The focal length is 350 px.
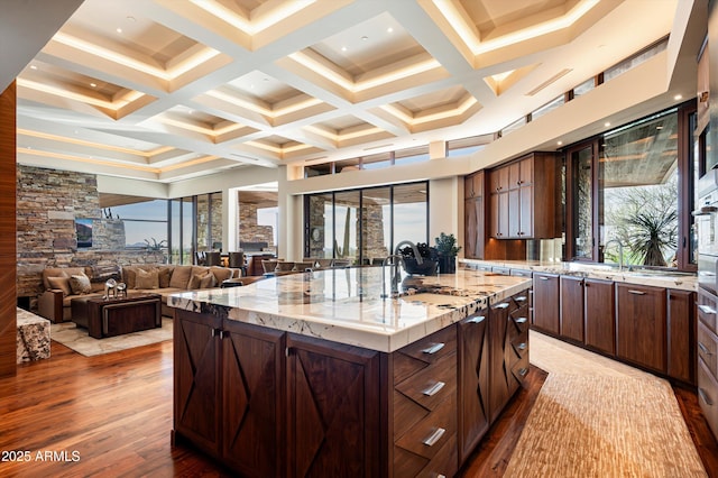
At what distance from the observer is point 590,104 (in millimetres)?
3910

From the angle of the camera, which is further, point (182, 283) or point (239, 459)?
point (182, 283)

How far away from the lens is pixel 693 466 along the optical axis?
1931 millimetres

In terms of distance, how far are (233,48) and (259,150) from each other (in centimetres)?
472

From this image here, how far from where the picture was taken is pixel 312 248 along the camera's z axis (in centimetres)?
964

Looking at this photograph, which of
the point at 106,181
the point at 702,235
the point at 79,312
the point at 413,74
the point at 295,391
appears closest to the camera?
the point at 295,391

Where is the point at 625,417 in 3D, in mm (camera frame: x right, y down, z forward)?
(1872, 1257, 2471)

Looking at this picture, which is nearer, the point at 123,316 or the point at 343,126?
the point at 123,316

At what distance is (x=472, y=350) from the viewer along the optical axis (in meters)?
1.92

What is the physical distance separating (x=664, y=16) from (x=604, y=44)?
478 millimetres

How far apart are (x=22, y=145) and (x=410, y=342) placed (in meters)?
9.06

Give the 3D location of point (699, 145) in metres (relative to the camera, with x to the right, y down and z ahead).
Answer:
(2.54, -0.70, 2.62)

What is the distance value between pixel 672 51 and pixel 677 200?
1.45m

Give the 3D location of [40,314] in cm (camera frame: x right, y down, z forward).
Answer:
(-562, 134, 621)

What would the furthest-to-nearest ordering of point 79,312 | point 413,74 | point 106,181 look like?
point 106,181 → point 79,312 → point 413,74

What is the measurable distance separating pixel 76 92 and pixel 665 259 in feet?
25.4

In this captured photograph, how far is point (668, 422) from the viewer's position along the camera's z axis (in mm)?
2396

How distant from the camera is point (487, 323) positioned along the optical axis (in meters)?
2.12

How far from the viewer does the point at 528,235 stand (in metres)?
5.32

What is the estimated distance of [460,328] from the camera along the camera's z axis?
1.78 metres

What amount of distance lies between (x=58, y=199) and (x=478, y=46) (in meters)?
9.49

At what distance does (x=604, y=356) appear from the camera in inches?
146
